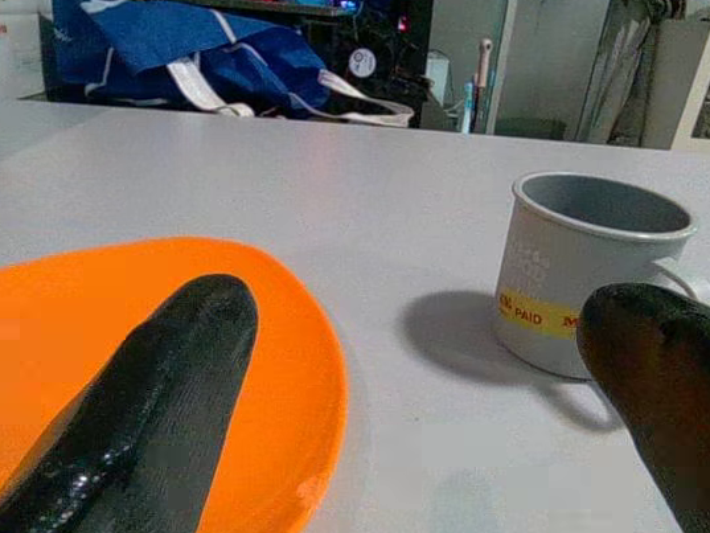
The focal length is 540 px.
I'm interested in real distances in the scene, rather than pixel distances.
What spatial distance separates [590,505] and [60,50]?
855mm

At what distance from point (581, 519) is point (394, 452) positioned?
0.069 m

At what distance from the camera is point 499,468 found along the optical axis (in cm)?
19.8

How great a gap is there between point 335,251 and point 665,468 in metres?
0.283

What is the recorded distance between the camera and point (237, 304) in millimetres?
94

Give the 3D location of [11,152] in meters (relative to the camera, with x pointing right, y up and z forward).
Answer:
(-0.307, 0.102, 0.496)

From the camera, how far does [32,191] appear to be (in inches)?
16.40

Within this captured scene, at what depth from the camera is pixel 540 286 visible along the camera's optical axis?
9.37 inches

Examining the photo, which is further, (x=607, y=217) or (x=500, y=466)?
(x=607, y=217)

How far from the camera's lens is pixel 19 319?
0.258 metres

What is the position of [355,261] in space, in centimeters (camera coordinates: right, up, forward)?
(0.0, 0.3, 34.3)

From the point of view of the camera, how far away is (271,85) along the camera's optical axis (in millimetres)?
781

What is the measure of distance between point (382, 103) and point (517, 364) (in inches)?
23.96

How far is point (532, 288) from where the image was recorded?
0.242 metres

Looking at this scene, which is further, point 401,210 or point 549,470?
point 401,210

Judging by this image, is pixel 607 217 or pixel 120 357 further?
pixel 607 217

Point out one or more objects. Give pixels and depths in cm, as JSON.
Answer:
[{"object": "mug", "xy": [590, 275], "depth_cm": 22.2}]

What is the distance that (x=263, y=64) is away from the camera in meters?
0.788
